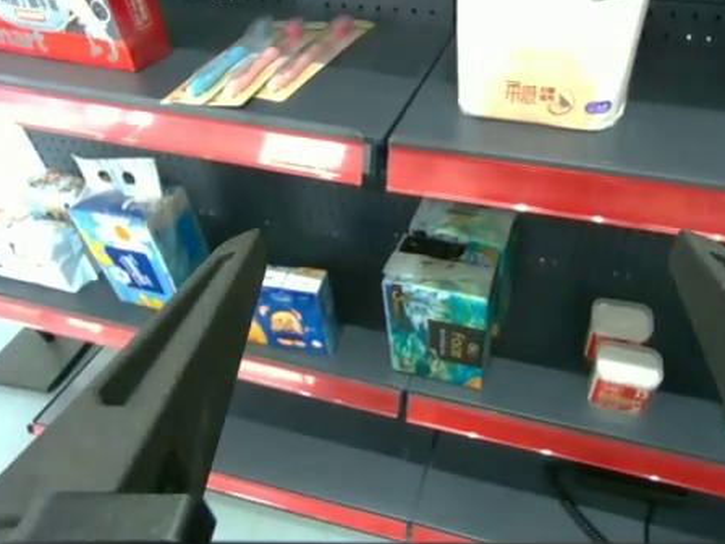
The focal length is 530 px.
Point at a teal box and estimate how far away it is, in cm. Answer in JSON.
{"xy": [143, 233], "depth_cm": 71.2}
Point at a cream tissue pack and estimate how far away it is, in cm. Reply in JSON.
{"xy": [549, 23], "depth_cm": 44.0}
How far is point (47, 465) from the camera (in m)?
0.071
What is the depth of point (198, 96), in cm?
52.5
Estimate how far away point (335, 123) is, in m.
0.495
